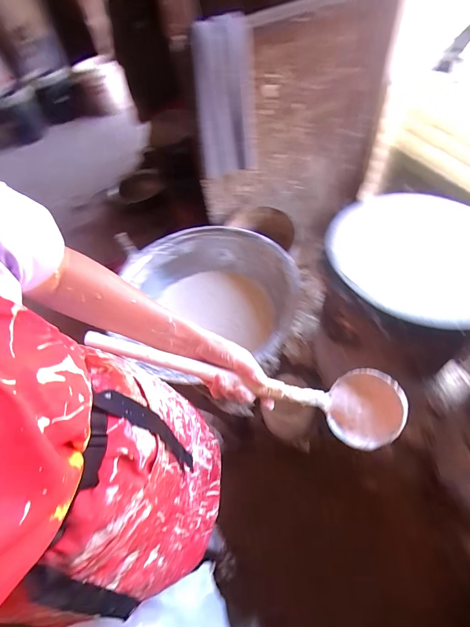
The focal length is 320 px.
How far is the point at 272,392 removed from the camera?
417 millimetres

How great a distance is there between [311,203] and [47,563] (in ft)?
5.325

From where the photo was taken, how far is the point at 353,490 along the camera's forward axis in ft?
3.779

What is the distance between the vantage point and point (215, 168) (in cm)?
124.6

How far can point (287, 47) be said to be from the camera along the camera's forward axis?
4.251 ft

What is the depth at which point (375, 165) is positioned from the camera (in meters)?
1.808

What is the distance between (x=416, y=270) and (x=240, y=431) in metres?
0.770

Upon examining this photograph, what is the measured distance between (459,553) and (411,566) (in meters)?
0.146

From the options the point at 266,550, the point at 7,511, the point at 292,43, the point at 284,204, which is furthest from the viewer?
the point at 284,204

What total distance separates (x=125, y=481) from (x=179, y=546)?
0.276m

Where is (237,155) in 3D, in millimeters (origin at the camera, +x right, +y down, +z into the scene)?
(11, -620, 1265)

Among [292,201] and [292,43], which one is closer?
[292,43]

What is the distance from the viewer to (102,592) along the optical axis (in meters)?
0.409

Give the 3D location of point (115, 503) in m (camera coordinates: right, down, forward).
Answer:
(-0.138, 0.219, 0.373)

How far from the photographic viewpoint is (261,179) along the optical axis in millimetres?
1447

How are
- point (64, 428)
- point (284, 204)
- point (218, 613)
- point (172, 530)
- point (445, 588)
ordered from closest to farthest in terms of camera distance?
point (64, 428)
point (172, 530)
point (218, 613)
point (445, 588)
point (284, 204)

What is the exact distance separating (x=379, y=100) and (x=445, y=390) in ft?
4.135

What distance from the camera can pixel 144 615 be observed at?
1.952ft

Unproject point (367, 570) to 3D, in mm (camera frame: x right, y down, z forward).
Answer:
(424, 826, 1039)

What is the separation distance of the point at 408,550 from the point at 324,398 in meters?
0.954

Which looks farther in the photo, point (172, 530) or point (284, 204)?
point (284, 204)

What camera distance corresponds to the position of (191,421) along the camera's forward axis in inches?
26.31

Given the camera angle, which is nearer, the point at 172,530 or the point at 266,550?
the point at 172,530
